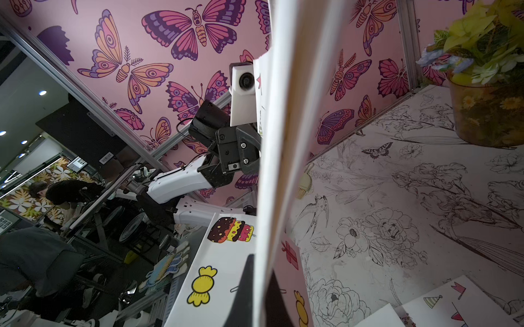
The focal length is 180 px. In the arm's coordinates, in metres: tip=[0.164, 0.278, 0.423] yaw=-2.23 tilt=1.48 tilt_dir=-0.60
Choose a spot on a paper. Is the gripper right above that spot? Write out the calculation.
Paper: at (455, 305)
Spot straight below the gripper: (310, 312)
Offset right in the image ≈ 0.134 m
Offset up in the image ≈ 0.086 m
Image right, in the arm's axes = (cos(yaw), sin(yaw)) = (cos(-2.23), sin(-2.23)) = (-0.612, -0.790)
Image up, in the arm's axes = (-sin(yaw), cos(yaw)) = (0.790, -0.612)
Move = offset right × image right + offset up × image up = 0.134 × (-0.612, -0.790) + 0.086 × (0.790, -0.612) = (-0.014, -0.158) m
Target = tip + move = (0.164, 0.278) + (-0.014, -0.158) = (0.150, 0.120) m
Length of the move = √((-0.014)² + (-0.158)²) = 0.159 m
Lined up (within 0.02 m)? 0.159 ≥ 0.02, so no
